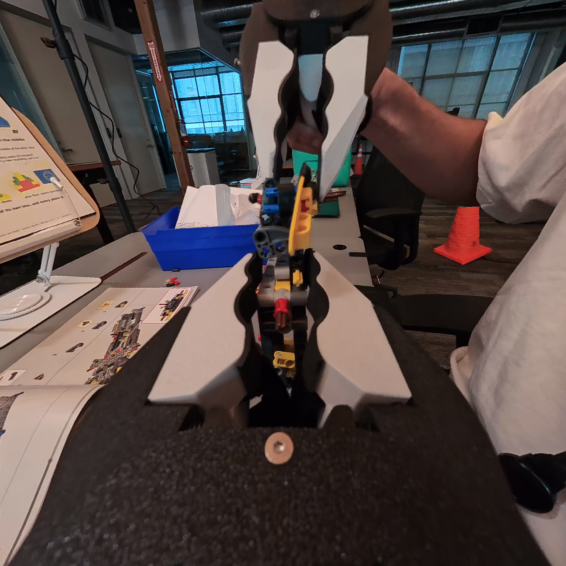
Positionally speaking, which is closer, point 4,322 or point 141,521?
point 141,521

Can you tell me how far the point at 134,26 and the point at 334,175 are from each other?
682.2cm

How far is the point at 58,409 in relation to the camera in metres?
0.223

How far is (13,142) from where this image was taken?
0.401 metres

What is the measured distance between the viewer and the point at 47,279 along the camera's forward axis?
50.3cm

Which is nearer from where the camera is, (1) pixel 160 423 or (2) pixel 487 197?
(1) pixel 160 423

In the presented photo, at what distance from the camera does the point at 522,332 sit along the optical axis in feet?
0.640

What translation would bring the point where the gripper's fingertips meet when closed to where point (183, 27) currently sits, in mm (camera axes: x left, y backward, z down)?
(1792, -4111, -4567)

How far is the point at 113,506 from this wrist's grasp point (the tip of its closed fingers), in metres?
0.127

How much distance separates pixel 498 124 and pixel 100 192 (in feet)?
17.084

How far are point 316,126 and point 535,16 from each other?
7700mm

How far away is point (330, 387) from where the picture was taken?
0.069 meters

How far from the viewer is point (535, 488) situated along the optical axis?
152 millimetres

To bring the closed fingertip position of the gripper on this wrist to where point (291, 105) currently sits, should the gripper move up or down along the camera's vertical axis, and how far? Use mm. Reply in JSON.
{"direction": "up", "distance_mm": 110}

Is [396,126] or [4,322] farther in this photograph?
[4,322]

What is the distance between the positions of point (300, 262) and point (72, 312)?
0.504 m

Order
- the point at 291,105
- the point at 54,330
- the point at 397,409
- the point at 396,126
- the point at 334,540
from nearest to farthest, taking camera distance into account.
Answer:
1. the point at 334,540
2. the point at 397,409
3. the point at 291,105
4. the point at 396,126
5. the point at 54,330

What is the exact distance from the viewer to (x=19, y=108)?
3084 millimetres

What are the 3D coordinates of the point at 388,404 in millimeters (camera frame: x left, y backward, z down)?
(-28, -62, 32)

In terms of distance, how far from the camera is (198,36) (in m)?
4.313

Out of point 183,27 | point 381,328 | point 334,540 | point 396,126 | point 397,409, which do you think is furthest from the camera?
point 183,27

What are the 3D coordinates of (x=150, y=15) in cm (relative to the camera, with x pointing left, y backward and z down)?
(180.1, -322.1, -362.8)

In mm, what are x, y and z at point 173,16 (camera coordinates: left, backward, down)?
(1930, -4185, -4704)

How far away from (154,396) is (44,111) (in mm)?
5180

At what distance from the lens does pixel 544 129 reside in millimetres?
239

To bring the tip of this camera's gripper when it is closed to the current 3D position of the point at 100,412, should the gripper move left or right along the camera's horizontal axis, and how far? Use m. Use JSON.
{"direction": "left", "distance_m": 0.045}

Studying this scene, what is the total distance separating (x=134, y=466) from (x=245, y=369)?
0.032 metres
